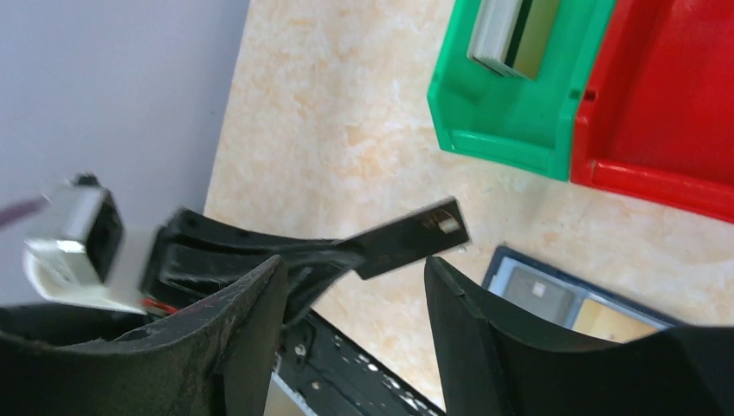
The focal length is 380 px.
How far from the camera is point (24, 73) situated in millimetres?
505

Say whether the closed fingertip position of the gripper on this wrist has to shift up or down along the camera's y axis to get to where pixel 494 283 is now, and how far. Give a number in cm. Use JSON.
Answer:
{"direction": "down", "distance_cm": 4.8}

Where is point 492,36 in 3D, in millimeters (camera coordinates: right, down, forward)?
(105, -145, 312)

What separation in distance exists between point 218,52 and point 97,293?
0.601m

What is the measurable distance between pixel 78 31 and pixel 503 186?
61.8cm

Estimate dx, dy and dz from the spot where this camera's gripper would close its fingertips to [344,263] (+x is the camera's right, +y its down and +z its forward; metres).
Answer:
(-0.011, 0.015, 0.102)

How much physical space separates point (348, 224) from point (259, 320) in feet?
1.222

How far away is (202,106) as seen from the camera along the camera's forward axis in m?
0.694

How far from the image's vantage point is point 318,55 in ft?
1.724

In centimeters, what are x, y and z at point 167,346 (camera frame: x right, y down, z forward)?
(-3.3, 2.2, 6.1)

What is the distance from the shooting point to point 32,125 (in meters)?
0.528

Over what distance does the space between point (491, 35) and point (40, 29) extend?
0.587 meters

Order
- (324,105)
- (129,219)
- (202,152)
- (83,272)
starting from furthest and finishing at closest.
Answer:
(202,152)
(129,219)
(324,105)
(83,272)

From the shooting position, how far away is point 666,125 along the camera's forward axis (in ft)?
0.913

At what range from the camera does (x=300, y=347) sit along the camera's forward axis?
51.2 cm

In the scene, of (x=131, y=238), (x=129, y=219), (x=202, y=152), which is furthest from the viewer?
(x=202, y=152)

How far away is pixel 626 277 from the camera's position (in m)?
0.293

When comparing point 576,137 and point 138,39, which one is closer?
point 576,137

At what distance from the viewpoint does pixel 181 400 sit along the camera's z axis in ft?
0.203

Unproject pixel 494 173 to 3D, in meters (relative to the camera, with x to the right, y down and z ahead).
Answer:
(0.124, -0.036, 0.363)

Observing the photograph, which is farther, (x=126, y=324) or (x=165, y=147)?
(x=165, y=147)

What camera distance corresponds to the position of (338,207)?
19.37 inches

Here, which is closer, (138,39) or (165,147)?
(138,39)

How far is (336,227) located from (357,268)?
0.232 meters

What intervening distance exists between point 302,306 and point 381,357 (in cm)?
21.3

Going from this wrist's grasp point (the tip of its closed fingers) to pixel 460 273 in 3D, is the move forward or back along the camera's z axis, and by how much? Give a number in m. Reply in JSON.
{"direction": "back", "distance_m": 0.030}

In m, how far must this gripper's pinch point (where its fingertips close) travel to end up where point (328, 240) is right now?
0.107
